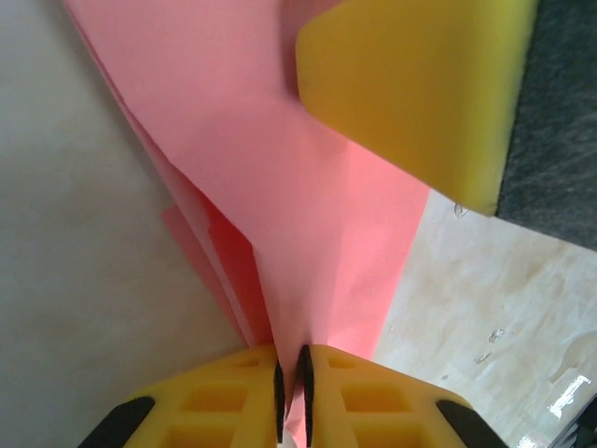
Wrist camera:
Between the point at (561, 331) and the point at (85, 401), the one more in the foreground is the point at (85, 401).
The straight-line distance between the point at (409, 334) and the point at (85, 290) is 97 mm.
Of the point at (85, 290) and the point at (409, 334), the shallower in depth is the point at (85, 290).
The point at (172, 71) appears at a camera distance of 61 mm.
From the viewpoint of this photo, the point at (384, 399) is 71 mm away.
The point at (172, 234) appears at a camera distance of 71 mm.
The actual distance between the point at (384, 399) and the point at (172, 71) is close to 71 mm.
